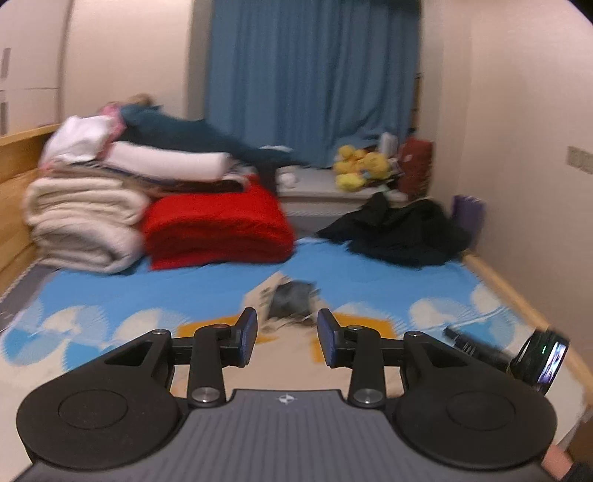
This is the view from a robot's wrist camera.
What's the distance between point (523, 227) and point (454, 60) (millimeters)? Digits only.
1128
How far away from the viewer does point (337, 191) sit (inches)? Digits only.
62.9
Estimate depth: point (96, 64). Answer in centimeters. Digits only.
99.1
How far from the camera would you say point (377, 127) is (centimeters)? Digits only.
212.0
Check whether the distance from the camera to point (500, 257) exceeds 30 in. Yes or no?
Yes.
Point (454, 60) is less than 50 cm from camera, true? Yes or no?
No.
